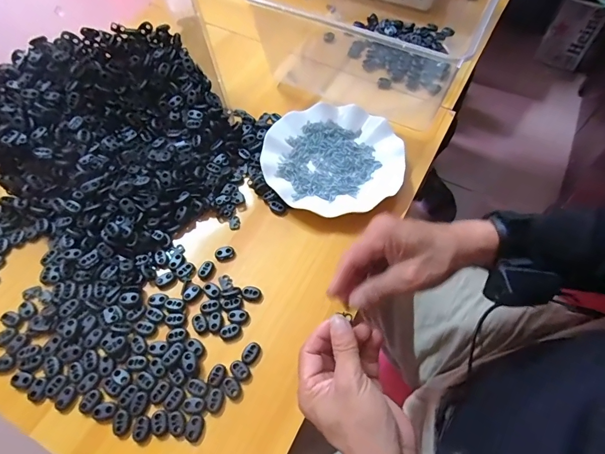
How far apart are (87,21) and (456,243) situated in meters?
0.54

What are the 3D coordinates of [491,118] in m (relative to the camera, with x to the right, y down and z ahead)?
(0.676, -0.386, 1.280)

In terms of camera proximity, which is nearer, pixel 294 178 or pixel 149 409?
pixel 149 409

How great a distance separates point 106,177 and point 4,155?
118mm

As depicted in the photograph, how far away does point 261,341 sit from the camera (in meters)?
0.40

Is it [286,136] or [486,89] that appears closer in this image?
[286,136]

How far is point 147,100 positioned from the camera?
533 mm

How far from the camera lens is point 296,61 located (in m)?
0.62

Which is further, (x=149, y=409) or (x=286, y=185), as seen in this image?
(x=286, y=185)

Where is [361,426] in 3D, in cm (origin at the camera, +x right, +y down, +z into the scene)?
(4.5, 15.0, 27.9)

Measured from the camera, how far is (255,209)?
0.48 meters

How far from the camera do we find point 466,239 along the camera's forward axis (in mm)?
326

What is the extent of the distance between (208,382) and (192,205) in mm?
207

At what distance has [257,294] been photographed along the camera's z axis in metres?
0.41

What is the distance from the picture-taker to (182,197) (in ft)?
1.53

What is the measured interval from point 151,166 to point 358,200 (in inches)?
10.36

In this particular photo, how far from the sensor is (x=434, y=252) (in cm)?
31.1

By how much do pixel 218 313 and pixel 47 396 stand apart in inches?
6.72

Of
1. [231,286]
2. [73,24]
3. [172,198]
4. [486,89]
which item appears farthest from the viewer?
[486,89]

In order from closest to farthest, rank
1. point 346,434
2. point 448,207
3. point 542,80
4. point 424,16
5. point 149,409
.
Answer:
point 346,434
point 149,409
point 424,16
point 448,207
point 542,80

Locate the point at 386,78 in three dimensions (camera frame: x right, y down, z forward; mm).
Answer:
(137, -239, 593)

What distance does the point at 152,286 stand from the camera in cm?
42.7

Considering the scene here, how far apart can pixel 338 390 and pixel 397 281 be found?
3.93 inches
